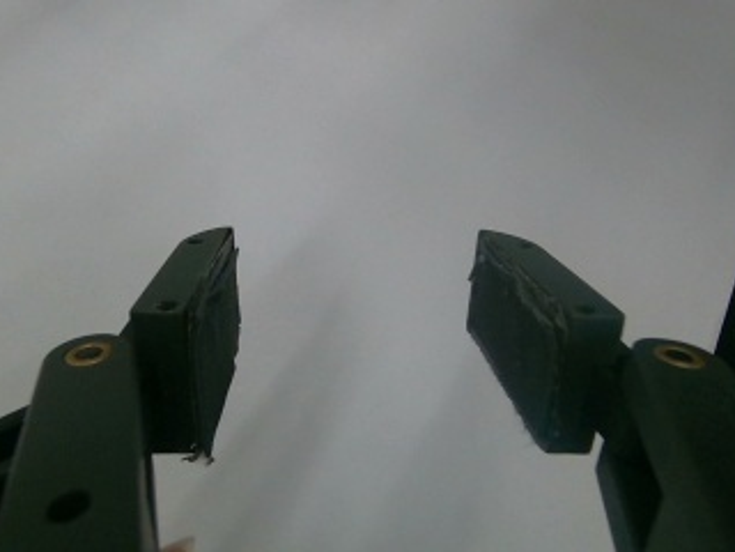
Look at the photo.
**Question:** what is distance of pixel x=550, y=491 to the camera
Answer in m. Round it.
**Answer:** The depth is 0.17 meters.

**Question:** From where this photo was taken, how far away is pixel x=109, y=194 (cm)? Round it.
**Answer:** 17 centimeters.

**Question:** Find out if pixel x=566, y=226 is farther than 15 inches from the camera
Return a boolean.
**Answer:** false

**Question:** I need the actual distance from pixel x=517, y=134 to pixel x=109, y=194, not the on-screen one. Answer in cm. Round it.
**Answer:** 17 centimeters

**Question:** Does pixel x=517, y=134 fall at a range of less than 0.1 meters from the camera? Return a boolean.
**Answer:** false

